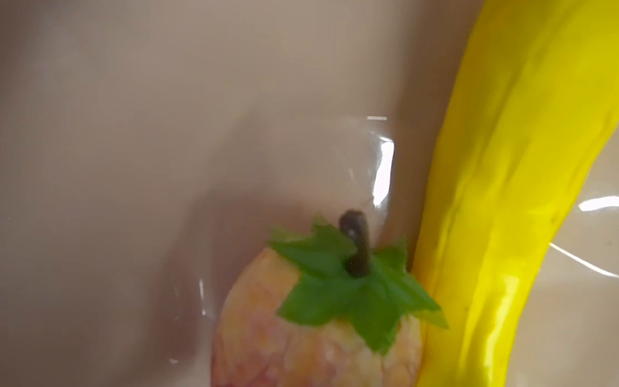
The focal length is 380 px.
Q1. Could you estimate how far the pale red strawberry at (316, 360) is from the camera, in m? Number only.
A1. 0.073

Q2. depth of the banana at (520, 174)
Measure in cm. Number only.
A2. 7.6

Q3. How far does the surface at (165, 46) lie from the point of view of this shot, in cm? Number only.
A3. 7.8

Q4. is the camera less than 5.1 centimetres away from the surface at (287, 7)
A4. Nope

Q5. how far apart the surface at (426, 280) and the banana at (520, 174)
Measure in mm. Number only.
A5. 30

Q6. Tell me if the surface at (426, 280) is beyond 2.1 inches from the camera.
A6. Yep

